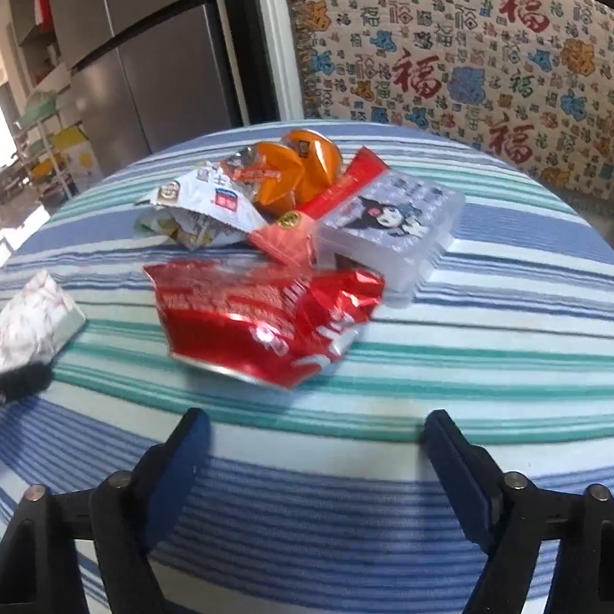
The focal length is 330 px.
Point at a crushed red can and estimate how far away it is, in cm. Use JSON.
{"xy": [271, 324], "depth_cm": 9.7}
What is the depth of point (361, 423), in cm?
12.0
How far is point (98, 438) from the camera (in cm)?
12.3
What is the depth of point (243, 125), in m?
0.766
